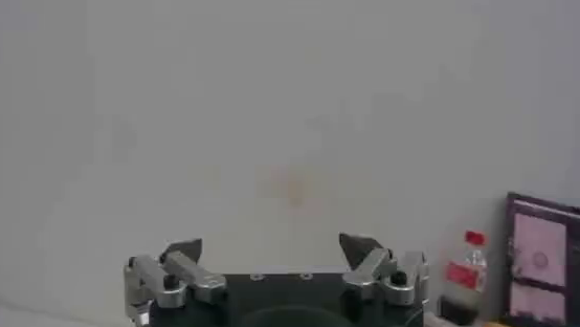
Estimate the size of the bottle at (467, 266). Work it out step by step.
True size ≈ 16.5 cm
Opposite edges: (454, 322), (476, 231)
Size in pixels = √((476 - 454)² + (322 - 231)²) = 94 px
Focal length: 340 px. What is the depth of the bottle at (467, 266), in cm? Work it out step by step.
Depth = focal length × true size / size in pixels = 340 × 16.5 / 94 = 59.7 cm
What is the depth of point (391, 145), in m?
0.638
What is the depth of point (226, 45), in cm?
60.7
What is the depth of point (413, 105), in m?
0.640
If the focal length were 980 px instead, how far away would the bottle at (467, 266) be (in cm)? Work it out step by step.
Depth = focal length × true size / size in pixels = 980 × 16.5 / 94 = 172.0 cm
